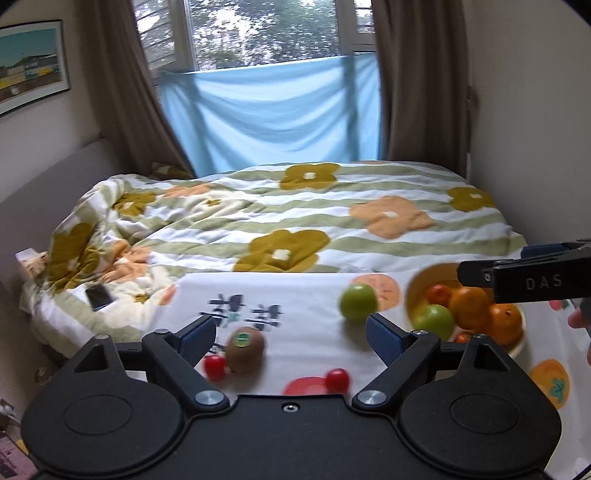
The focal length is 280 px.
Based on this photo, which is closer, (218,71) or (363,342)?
(363,342)

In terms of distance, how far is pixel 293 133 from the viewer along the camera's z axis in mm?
1535

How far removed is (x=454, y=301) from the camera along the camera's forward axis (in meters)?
0.31

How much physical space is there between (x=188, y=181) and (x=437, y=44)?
5.065 feet

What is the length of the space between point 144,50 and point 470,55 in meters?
1.83

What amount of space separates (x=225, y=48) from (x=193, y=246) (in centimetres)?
121.5

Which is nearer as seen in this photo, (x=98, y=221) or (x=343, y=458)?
(x=343, y=458)

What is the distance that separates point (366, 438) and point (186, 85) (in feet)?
5.97

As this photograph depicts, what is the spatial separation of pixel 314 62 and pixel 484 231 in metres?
1.24

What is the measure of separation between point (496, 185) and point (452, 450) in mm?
1439

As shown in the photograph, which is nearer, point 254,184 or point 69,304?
point 69,304

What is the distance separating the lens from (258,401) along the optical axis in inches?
2.45

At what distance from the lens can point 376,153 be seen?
1572 millimetres

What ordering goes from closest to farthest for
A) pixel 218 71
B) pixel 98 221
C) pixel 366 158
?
1. pixel 98 221
2. pixel 218 71
3. pixel 366 158

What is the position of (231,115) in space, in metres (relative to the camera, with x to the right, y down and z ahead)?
(-0.356, -0.849, 1.483)

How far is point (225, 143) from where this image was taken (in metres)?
1.59

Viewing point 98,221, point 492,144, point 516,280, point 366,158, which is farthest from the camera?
point 366,158

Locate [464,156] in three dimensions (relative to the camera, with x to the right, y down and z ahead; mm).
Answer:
(978, -560, 1255)

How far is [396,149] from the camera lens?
1.39m

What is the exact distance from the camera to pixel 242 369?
0.32m

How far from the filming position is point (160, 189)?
1.28 m

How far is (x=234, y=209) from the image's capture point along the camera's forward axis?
108.8 cm

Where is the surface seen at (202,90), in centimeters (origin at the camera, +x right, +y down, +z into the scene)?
(-53.4, -99.8, 138.4)
